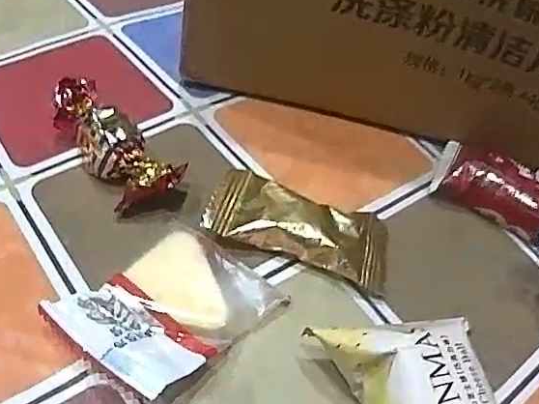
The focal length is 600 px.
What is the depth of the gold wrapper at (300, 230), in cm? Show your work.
Real size ≈ 5.8 cm
Edge pixels: (209, 198), (385, 260)
Size in the image = √((385 − 209)² + (260 − 198)²) = 187 px
Distance = focal length × real size ÷ size in the image = 600 × 5.8 ÷ 187 = 18.6 cm
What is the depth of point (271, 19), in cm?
19.3
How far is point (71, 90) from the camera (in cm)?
19.7
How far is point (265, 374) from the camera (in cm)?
15.8
